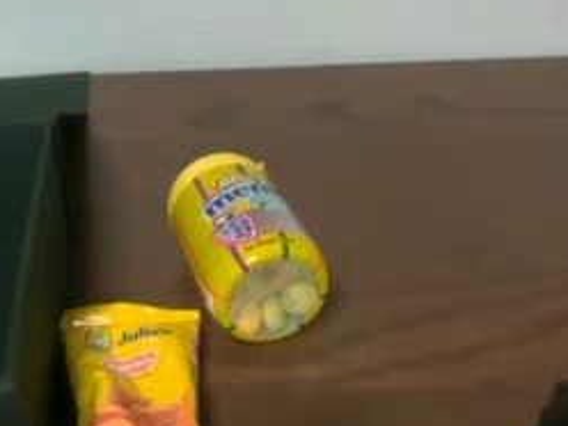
<question>For pixel (x=376, y=131) and pixel (x=170, y=379), which is farther from the camera?</question>
<answer>pixel (x=376, y=131)</answer>
<question>I want to know how far pixel (x=81, y=35) is from the camera. (in millimetres)</question>
<answer>approximately 581 millimeters</answer>
<question>Next: pixel (x=555, y=177) or pixel (x=317, y=365), which is closer to the camera?</question>
<answer>pixel (x=317, y=365)</answer>
